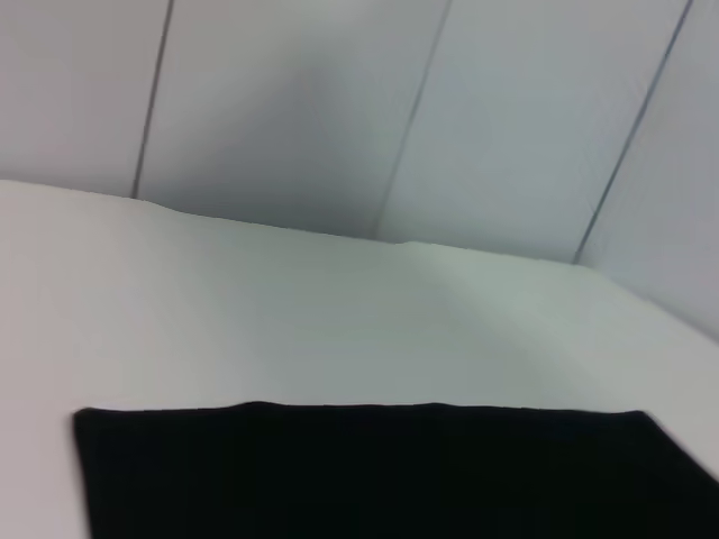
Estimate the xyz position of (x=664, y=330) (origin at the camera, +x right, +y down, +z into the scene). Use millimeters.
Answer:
(441, 81, 974)

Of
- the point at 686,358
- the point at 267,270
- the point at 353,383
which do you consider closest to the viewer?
the point at 353,383

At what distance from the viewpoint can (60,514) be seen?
1.155 feet

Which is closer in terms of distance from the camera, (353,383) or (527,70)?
(353,383)

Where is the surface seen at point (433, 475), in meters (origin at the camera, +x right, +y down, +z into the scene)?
(0.056, 0.141, 0.478)

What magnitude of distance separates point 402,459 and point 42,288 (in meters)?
0.32

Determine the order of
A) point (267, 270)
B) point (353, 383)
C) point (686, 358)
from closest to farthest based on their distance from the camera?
point (353, 383)
point (267, 270)
point (686, 358)

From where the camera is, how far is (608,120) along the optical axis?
1080 mm

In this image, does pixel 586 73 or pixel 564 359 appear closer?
pixel 564 359

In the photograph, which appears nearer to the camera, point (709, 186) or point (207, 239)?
point (207, 239)

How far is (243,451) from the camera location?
43.9 centimetres

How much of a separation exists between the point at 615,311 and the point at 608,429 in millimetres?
397

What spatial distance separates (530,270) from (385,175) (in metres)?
0.28

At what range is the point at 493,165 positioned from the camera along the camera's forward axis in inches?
40.43

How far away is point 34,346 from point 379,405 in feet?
0.84

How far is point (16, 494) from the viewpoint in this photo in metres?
0.36

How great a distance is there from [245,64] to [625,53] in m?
0.58

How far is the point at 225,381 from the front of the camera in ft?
1.67

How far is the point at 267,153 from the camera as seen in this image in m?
0.87

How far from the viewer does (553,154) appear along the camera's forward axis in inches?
41.90

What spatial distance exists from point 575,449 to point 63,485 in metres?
0.40

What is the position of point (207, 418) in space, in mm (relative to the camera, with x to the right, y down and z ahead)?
(-97, 97, 460)

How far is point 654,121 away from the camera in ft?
3.58
